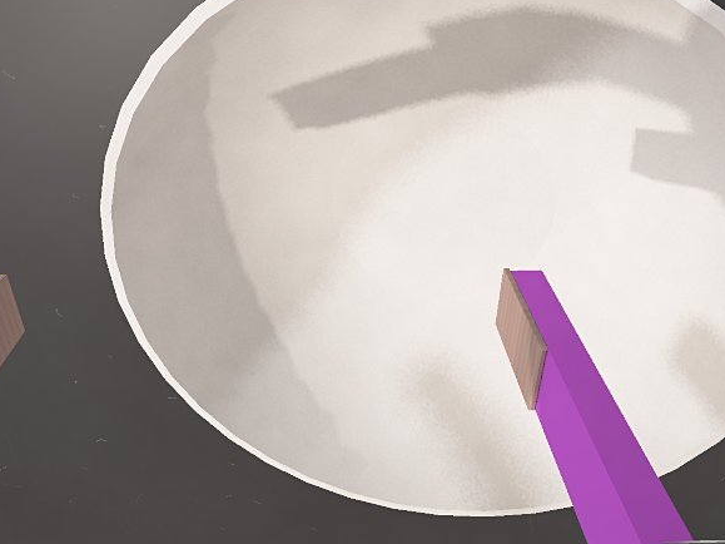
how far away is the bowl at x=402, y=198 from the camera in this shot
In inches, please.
8.2 inches.
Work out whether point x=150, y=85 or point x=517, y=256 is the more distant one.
Point x=517, y=256.
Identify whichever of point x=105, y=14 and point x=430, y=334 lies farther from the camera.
Point x=430, y=334.
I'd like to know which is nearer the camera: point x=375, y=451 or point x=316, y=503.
Point x=375, y=451.
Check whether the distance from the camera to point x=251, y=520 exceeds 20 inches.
No.
